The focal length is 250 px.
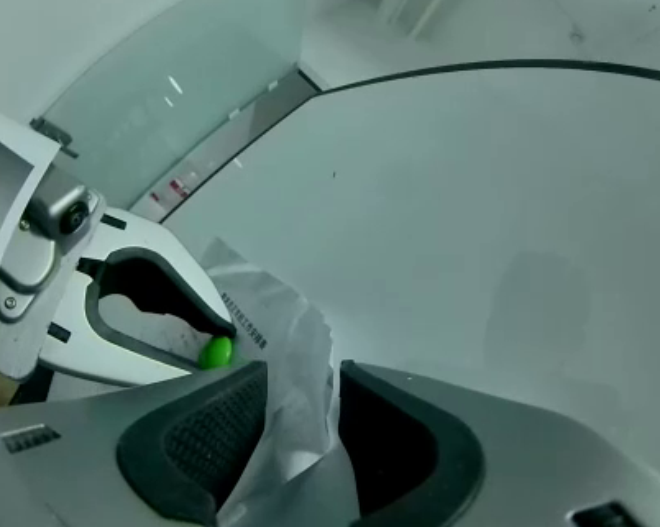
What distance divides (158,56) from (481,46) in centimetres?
240.8

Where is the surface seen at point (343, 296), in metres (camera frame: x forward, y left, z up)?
(0.143, -0.008, -0.019)

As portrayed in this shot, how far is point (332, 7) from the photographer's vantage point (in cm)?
144.9

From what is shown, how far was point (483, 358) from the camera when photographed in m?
0.091

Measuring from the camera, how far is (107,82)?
0.546m

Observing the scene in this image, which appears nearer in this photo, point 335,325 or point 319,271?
point 335,325

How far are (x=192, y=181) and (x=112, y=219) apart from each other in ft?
7.052

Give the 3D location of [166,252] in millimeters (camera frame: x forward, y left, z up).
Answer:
(132, 99, 5)

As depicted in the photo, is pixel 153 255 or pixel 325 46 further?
pixel 325 46

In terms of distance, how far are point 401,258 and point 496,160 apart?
0.339 ft

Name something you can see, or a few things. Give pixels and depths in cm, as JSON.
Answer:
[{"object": "magnet", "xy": [214, 353], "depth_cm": 14.4}, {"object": "paper", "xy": [291, 347], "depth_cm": 13.7}]

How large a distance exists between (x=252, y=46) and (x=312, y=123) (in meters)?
1.102

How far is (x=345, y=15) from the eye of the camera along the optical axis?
152.0 cm

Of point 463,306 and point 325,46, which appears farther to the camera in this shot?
point 325,46

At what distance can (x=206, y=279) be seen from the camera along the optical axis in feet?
0.491

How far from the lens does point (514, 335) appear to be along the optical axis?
3.53 inches

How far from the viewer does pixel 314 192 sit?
23.7 centimetres

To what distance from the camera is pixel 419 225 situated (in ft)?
0.490
